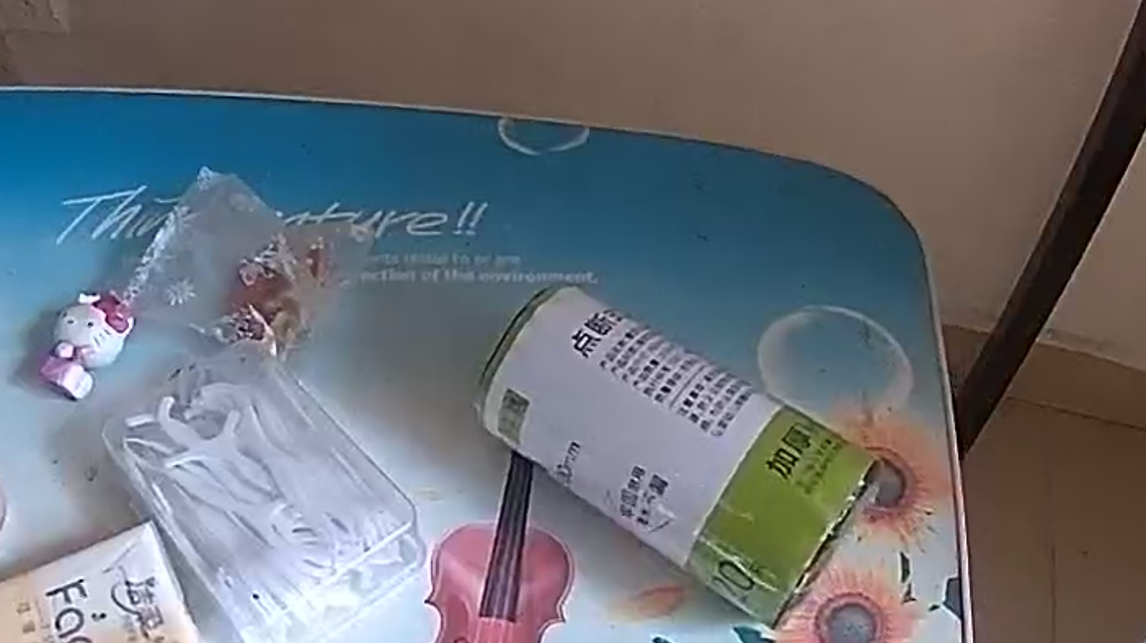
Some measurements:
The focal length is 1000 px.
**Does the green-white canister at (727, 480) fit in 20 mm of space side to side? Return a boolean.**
False

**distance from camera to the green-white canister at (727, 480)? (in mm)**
217 mm.

